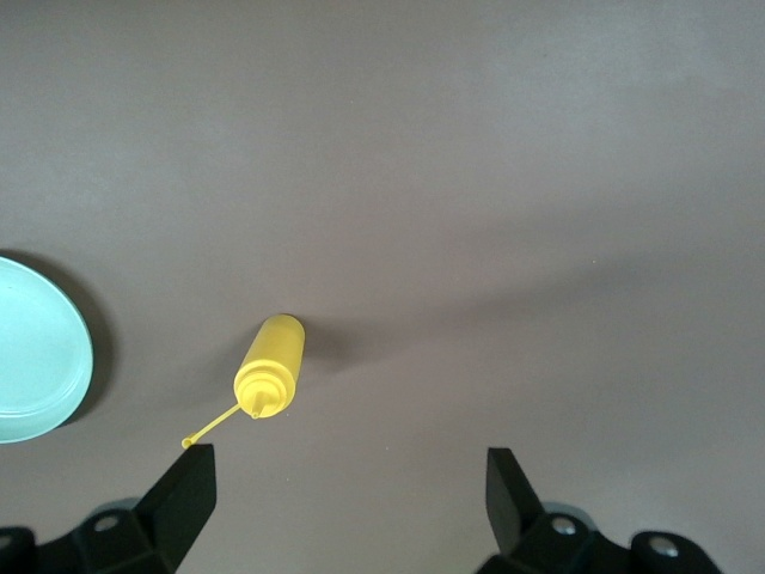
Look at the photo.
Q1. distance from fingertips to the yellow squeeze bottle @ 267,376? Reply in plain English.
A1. Distance from the fingertips to the yellow squeeze bottle @ 267,376: 8.2 inches.

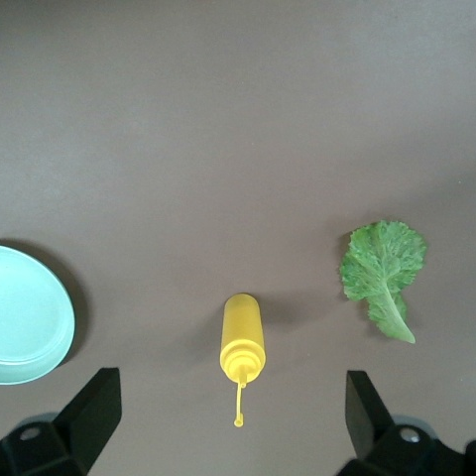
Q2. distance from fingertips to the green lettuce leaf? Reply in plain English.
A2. Distance from the fingertips to the green lettuce leaf: 15.0 inches.

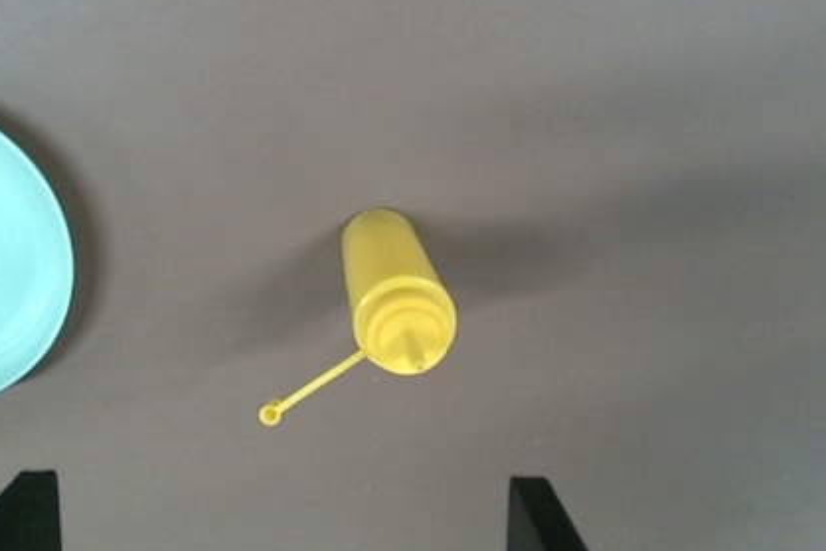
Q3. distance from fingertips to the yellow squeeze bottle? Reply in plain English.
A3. Distance from the fingertips to the yellow squeeze bottle: 7.2 inches.

